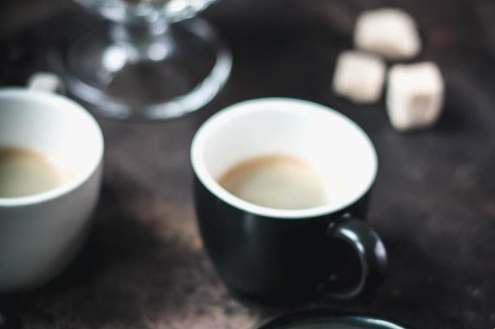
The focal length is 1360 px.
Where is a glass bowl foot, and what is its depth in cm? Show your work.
Location: (146, 69)
Edges: (63, 73), (230, 64)
Size in the image = sqrt((230 - 63)^2 + (73 - 64)^2) = 167 px
Real size ≈ 7.6 cm
Distance = focal length * real size / size in the image = 1360 * 7.6 / 167 = 61.9 cm
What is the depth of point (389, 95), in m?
0.606
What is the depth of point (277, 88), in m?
0.621
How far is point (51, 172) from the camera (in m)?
0.520
